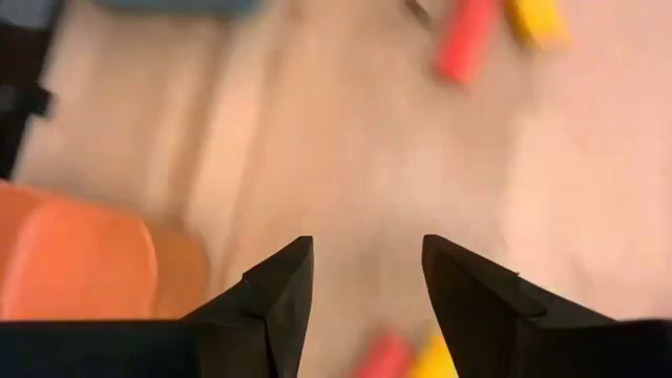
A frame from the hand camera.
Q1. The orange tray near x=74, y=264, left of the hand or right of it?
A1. Left, I think.

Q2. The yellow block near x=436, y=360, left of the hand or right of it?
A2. Right, I think.

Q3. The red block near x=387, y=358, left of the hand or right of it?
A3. Right, I think.

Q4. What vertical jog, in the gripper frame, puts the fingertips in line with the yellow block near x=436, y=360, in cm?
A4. Move the gripper 12 cm down.

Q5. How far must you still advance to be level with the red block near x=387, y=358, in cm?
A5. 7 cm or so.

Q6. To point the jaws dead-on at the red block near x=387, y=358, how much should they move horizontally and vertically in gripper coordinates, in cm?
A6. Go 2 cm right and 13 cm down.

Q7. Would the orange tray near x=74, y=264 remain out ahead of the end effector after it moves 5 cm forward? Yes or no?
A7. Yes.

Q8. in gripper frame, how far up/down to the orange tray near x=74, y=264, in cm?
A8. Go 8 cm down.

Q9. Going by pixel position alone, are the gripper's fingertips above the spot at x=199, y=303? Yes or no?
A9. Yes.

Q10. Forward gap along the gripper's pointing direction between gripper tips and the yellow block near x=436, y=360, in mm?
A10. The yellow block near x=436, y=360 is 67 mm ahead.

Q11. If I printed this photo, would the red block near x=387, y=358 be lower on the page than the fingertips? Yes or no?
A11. Yes.

